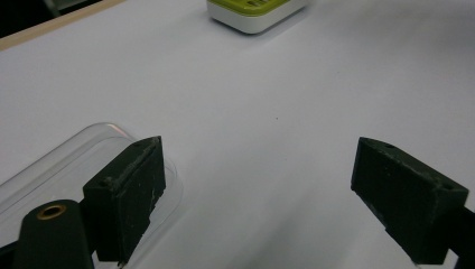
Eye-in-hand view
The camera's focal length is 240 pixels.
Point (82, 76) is 0 mm above the table.
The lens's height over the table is 168 mm.
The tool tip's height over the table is 73 mm.
